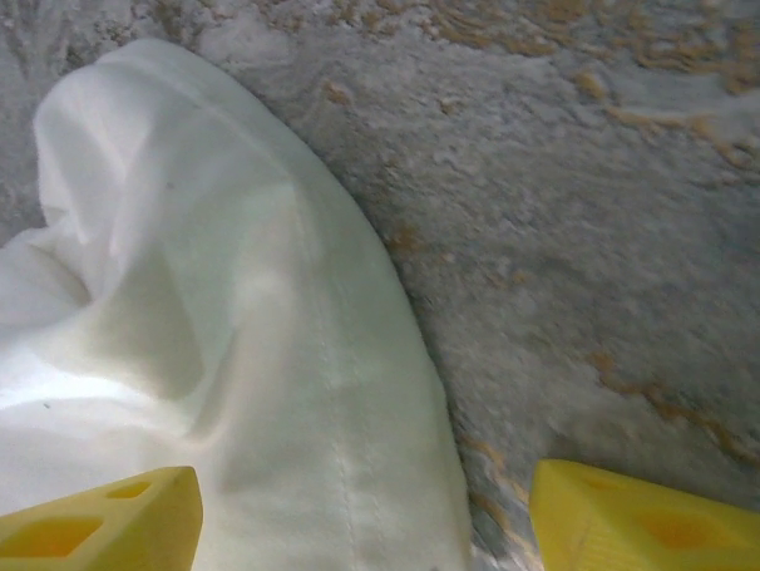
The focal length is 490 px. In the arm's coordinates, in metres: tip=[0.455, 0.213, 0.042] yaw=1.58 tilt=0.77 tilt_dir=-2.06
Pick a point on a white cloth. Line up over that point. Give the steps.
White cloth: pixel (203, 313)
Spot straight below the gripper: (369, 485)
Gap right in the picture ≈ -0.036 m
Gap up in the picture ≈ 0.032 m
Picture right, in the arm's axes = (cos(yaw), sin(yaw)) = (cos(1.58), sin(1.58)) = (-0.009, 1.000)
Picture up, in the arm's axes = (-sin(yaw), cos(yaw)) = (-1.000, -0.009)
Move = gap right · picture right + gap up · picture up = -0.036 · (-0.009, 1.000) + 0.032 · (-1.000, -0.009) = (-0.032, -0.036) m
Target = tip + move = (0.455, 0.213) + (-0.032, -0.036) = (0.423, 0.177) m
Length of the move = √((-0.032)² + (-0.036)²) = 0.048 m
Lined up to begin with (within 0.02 m)? 0.048 ≥ 0.02, so no
